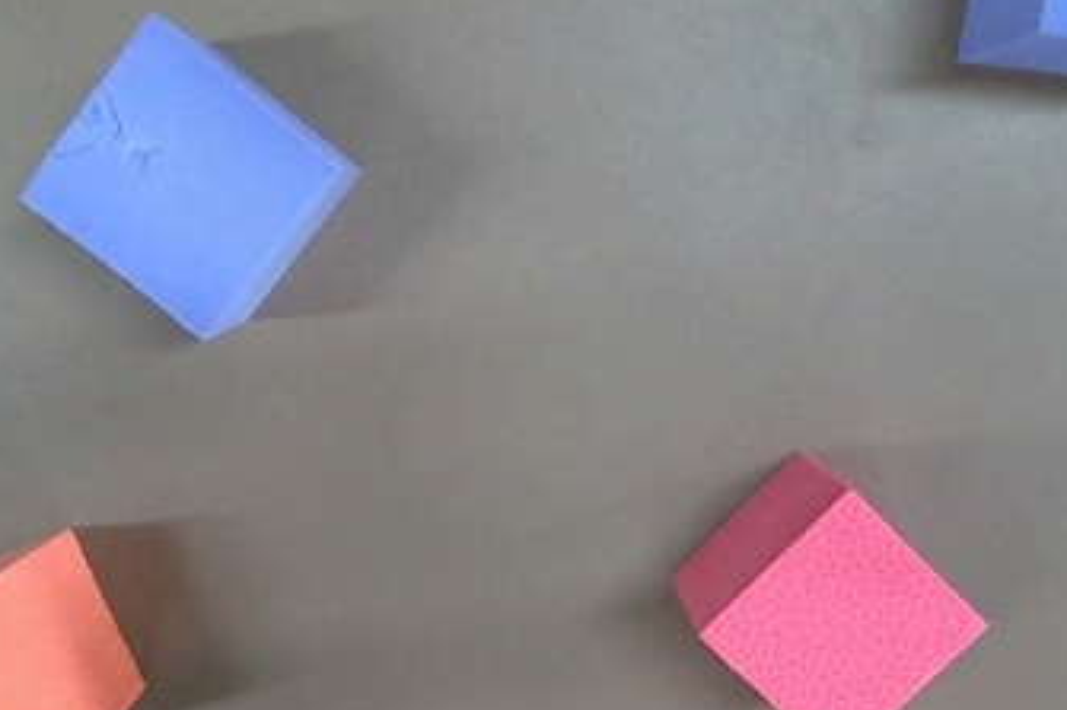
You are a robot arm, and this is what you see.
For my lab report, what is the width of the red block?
81 millimetres.
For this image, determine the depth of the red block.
351 millimetres.
